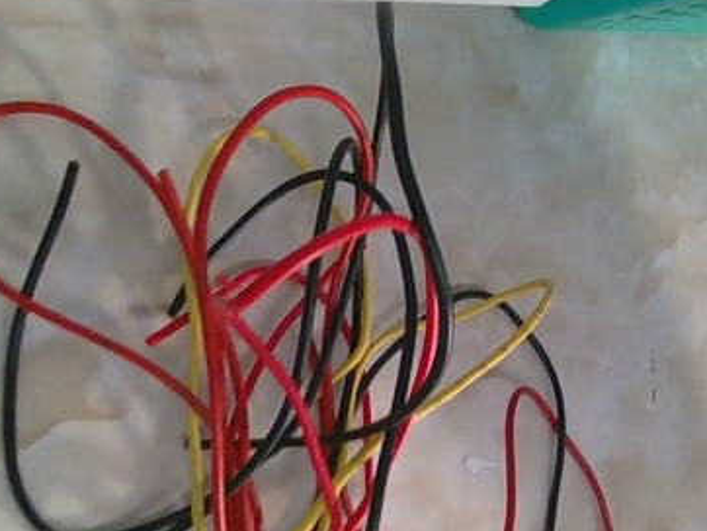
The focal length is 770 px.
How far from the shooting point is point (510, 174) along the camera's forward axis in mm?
321

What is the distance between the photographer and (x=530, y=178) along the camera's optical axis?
1.070 feet

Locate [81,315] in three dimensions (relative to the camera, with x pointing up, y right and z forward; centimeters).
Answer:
(-1.4, -7.7, 21.9)

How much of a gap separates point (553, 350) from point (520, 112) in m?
0.102

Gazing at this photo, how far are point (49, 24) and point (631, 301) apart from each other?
0.865ft

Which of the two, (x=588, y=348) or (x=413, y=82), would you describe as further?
(x=588, y=348)

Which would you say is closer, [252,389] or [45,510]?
[45,510]

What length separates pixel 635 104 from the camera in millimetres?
374

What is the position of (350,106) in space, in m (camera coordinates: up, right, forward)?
(0.052, -0.001, 0.260)

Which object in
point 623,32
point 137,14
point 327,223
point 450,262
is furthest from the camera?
point 623,32

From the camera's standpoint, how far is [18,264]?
0.213m

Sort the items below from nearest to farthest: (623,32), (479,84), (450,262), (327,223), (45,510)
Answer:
(45,510) → (327,223) → (450,262) → (479,84) → (623,32)

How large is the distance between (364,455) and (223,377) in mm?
58

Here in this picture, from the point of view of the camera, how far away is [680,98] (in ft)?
1.298

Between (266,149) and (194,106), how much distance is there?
27 millimetres

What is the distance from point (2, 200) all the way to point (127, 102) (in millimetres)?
48

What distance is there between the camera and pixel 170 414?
228 mm

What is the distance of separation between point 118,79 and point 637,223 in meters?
0.244

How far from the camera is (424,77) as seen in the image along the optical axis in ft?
0.991

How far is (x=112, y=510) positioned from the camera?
8.46 inches

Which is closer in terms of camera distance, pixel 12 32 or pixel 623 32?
pixel 12 32

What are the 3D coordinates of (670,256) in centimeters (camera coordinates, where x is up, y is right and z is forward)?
(0.4, 15.6, 37.3)

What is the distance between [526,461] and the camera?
0.302m
